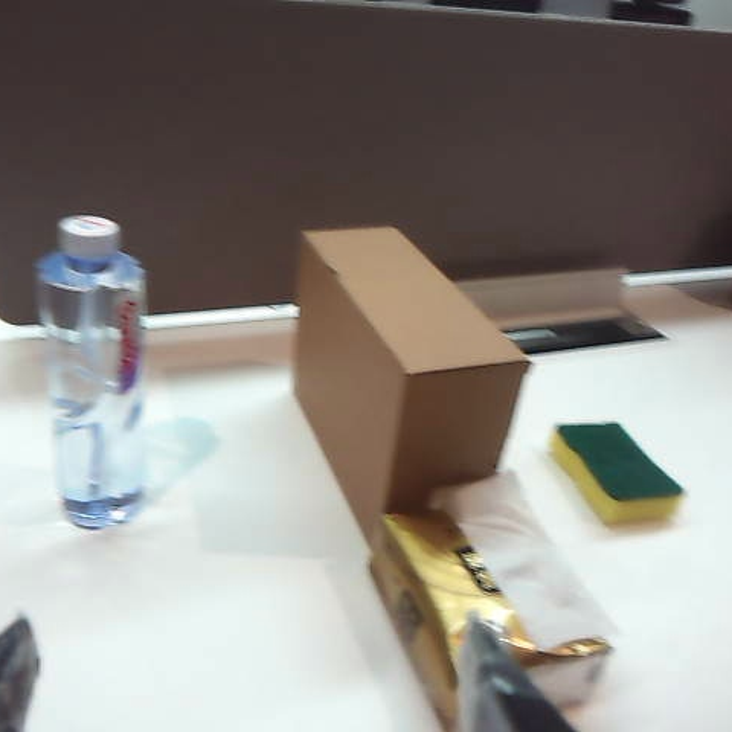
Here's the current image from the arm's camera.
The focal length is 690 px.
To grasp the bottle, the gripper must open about 6.0 centimeters.
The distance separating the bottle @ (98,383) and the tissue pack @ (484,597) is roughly 28.3 centimeters.
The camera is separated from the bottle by 46.2 centimeters.
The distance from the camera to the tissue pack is 42.7 centimeters.
